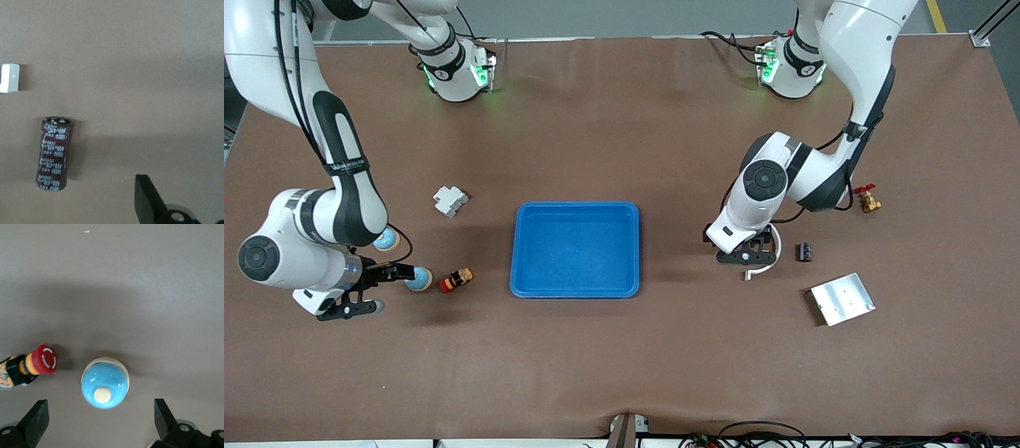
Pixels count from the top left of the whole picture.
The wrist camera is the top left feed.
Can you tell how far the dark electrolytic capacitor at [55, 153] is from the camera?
It's 21.8 centimeters away.

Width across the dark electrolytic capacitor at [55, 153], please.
I'd say 2.4 centimeters.

